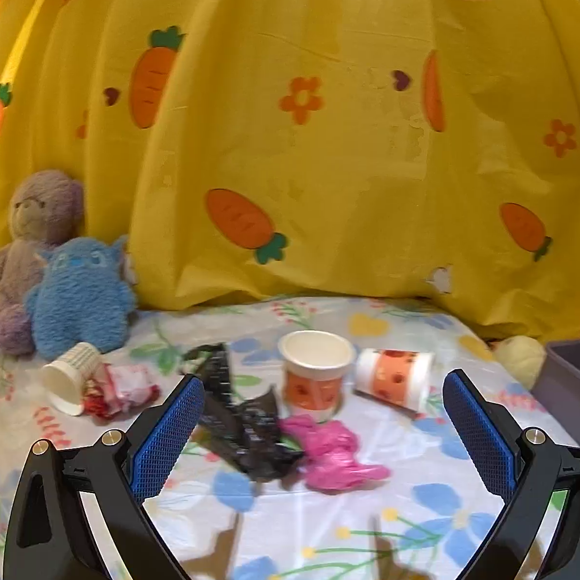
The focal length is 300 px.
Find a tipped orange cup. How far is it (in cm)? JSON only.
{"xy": [393, 376], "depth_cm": 29.9}
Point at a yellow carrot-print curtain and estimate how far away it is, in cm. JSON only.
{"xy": [352, 179], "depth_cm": 40.4}
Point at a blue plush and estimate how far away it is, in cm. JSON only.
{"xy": [80, 296], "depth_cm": 31.6}
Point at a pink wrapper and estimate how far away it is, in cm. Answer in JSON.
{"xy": [335, 449], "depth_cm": 21.1}
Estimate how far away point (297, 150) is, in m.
0.42
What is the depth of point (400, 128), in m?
0.34
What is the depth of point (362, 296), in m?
0.52
